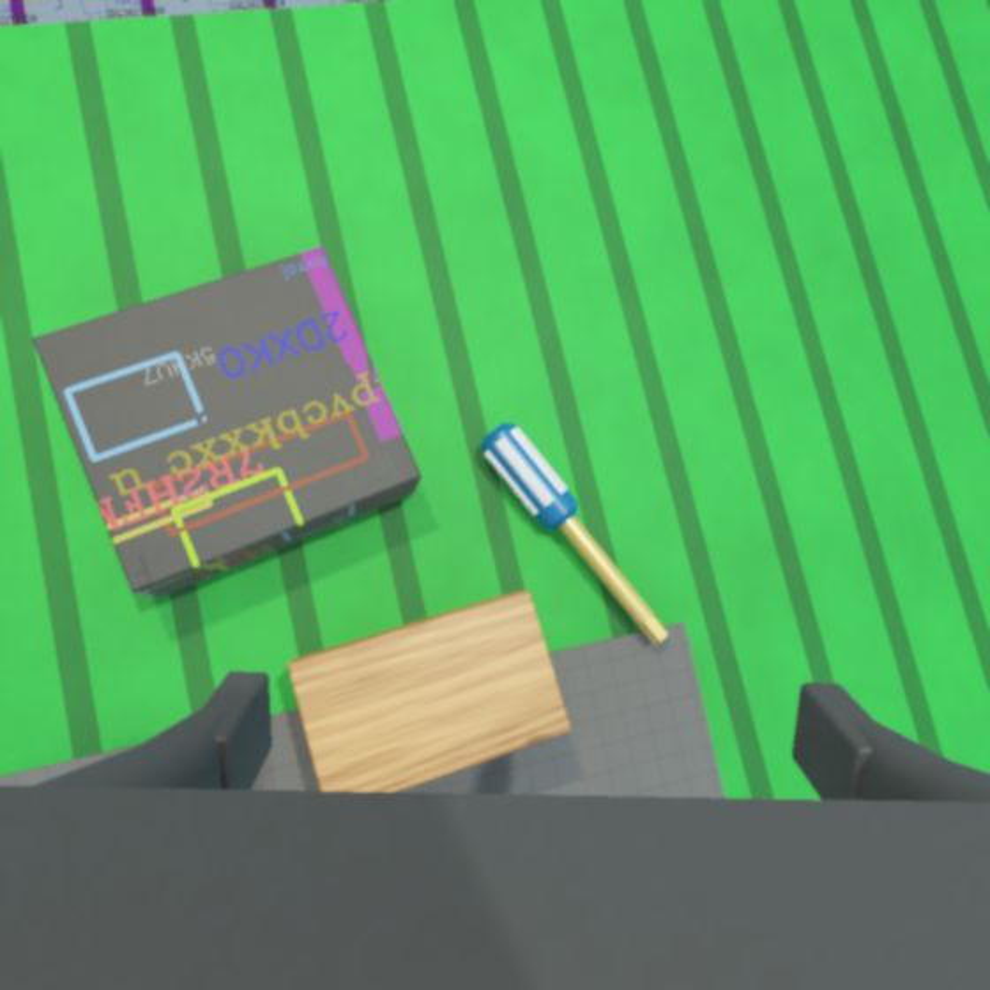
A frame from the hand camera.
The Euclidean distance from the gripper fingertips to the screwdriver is 17 cm.
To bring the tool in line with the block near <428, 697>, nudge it left.
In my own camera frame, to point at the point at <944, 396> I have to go up.
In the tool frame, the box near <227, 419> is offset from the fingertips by 10 cm left, 3 cm up and 15 cm forward.
